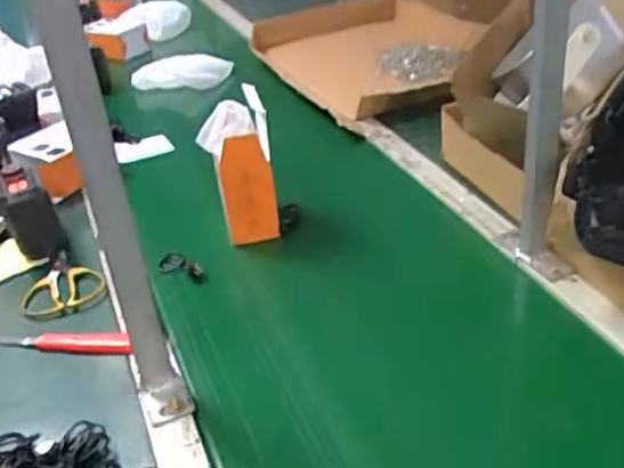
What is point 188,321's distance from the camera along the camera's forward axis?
843 mm

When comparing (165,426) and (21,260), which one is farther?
(21,260)

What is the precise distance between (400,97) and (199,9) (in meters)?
1.05

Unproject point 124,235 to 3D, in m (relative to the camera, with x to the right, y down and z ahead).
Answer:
(-0.155, 0.001, 0.600)

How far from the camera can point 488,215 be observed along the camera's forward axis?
0.89 meters

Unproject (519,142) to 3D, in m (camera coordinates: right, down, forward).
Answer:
(0.249, -0.110, 0.801)

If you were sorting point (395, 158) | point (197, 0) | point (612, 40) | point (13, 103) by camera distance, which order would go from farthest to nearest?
point (197, 0)
point (13, 103)
point (395, 158)
point (612, 40)

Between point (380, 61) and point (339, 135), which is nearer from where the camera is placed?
point (339, 135)

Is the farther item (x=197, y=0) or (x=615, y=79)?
(x=197, y=0)

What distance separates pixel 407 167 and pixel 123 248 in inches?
21.66

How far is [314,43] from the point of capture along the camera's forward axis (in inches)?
58.09

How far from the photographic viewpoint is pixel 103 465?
59.0 cm

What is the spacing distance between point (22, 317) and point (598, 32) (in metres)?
0.72

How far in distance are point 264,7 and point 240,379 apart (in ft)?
4.71

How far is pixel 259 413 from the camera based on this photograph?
2.705 ft

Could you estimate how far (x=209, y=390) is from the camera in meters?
0.84

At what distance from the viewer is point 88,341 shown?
2.414 feet

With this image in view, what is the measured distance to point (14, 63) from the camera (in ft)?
4.92

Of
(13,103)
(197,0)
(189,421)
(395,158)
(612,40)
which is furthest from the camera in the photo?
(197,0)

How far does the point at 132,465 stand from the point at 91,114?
0.29 meters

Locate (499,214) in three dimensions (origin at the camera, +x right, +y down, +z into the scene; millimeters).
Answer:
(245, -26, 880)

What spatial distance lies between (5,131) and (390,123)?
617mm

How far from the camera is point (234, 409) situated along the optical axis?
83.3 centimetres
